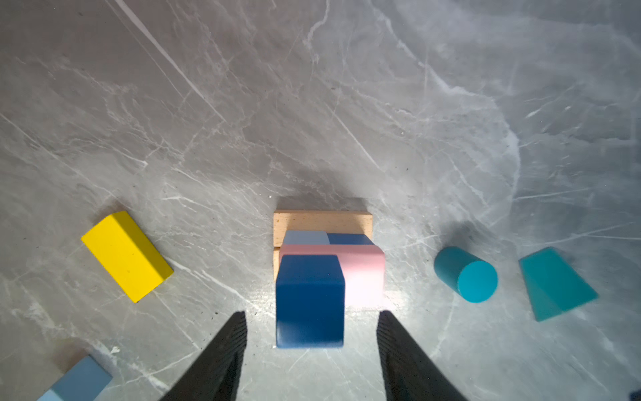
the yellow bar at (126, 256) depth from viewpoint: 168 mm.
distance the dark blue cube at (309, 299) to the yellow bar at (126, 256): 155 mm.
range to the light blue cube at (305, 237): 153 mm.
depth of the pink slab at (364, 271): 127 mm.
